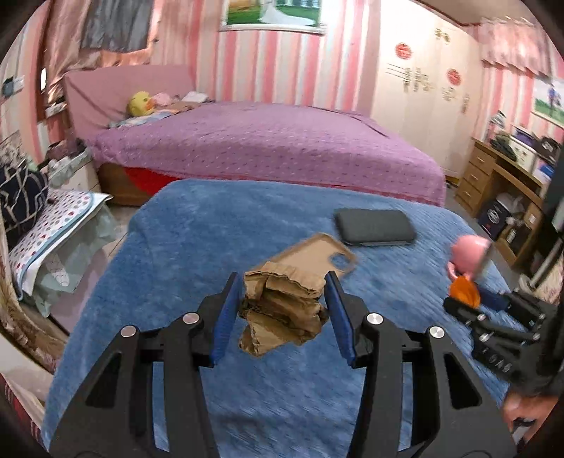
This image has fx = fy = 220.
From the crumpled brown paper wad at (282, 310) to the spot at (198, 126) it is 118.0 cm.
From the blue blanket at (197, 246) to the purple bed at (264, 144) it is 72.0 cm.
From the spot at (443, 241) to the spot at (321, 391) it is 36.6 cm.
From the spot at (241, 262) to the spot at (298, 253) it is 7.9 cm.
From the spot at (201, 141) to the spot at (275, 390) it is 97.9 cm.
